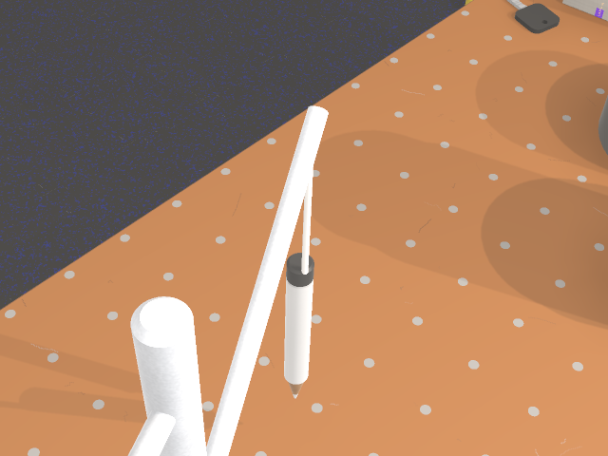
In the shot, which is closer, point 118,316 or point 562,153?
point 118,316

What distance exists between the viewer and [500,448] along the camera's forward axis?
449 mm

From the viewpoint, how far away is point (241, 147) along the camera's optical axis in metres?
1.578

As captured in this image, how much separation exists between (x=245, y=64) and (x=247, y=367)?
4.815 ft

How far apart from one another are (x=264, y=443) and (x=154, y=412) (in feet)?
0.798

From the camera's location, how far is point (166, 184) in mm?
1520

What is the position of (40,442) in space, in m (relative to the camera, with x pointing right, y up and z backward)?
(-0.119, -0.097, -0.445)

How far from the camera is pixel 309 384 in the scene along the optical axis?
0.469m

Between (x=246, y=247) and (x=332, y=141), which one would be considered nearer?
(x=246, y=247)

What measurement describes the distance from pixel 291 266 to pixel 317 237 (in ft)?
0.559

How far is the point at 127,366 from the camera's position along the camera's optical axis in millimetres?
473

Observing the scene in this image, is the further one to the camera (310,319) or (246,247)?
(246,247)

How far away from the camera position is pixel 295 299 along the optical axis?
0.370 meters

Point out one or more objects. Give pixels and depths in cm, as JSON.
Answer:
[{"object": "pen", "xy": [297, 321], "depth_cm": 38.0}]

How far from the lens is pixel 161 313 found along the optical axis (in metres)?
0.196

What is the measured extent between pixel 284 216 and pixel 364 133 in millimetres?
294

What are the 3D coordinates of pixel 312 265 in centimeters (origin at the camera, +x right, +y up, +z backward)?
(0.3, -1.4, -36.0)

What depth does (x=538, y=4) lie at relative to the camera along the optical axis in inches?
26.21
